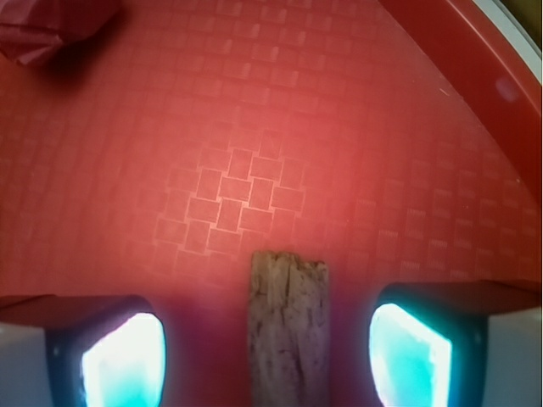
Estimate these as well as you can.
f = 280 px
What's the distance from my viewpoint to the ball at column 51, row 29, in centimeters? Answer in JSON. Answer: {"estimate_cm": 7.6}
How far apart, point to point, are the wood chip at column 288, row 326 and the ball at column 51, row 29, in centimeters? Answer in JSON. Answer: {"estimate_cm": 11.2}
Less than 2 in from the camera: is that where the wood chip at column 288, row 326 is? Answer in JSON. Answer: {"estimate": false}
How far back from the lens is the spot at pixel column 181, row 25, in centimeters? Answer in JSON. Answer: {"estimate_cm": 10.0}
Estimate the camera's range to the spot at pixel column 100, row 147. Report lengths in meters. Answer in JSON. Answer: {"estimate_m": 0.093}
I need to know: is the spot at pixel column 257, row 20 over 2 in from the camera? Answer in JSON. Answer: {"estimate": true}
